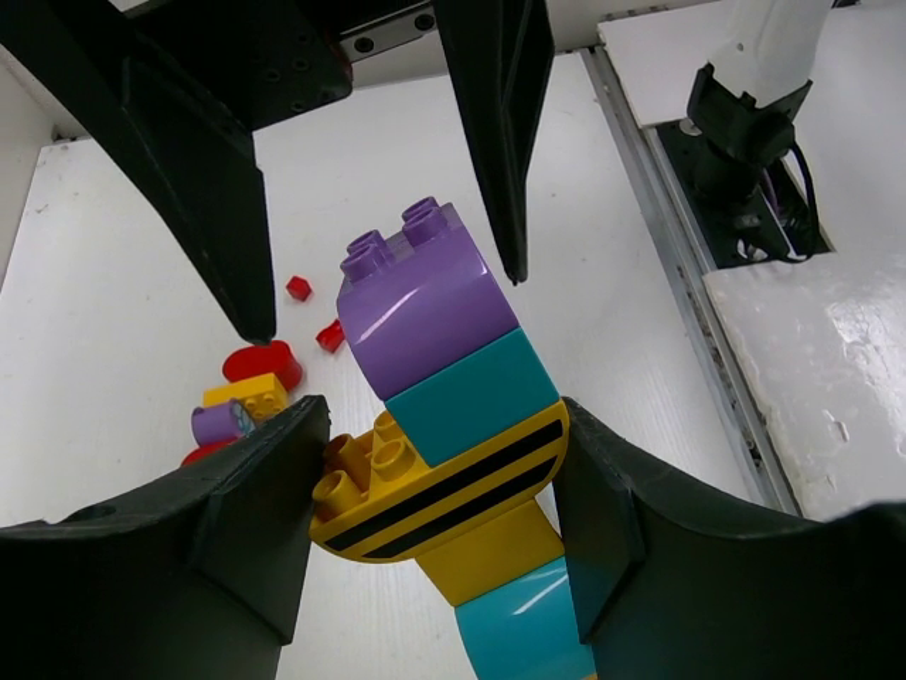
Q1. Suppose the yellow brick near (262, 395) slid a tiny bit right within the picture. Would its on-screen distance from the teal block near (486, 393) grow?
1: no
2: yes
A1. 1: no

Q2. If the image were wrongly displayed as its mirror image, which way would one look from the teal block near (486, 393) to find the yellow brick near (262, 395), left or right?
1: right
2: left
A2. 1: right

